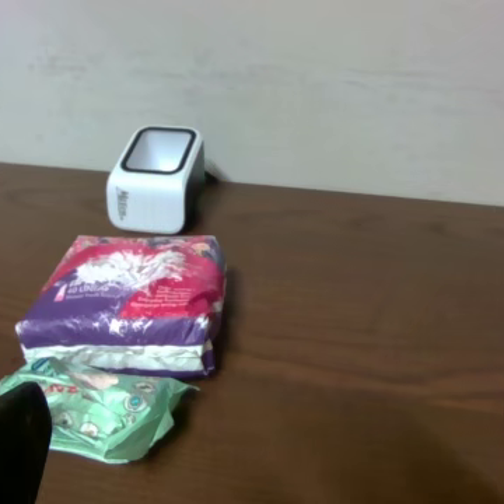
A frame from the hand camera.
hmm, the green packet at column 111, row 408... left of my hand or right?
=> Easy: left.
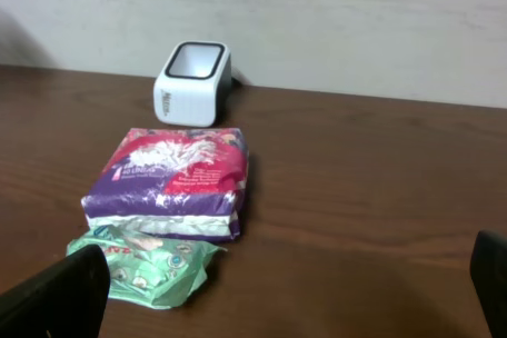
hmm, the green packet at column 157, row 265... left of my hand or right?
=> Easy: left.
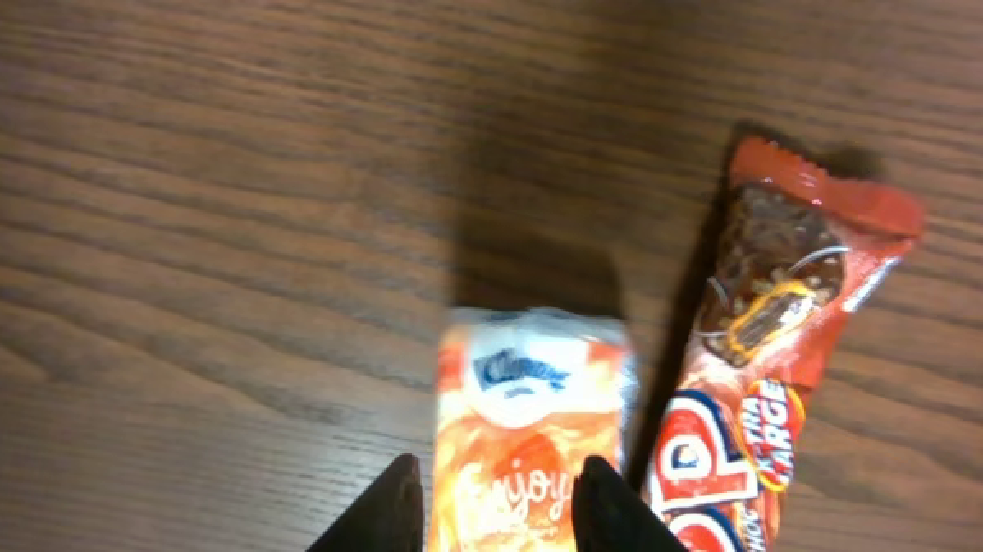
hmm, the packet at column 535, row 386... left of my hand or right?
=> Easy: right.
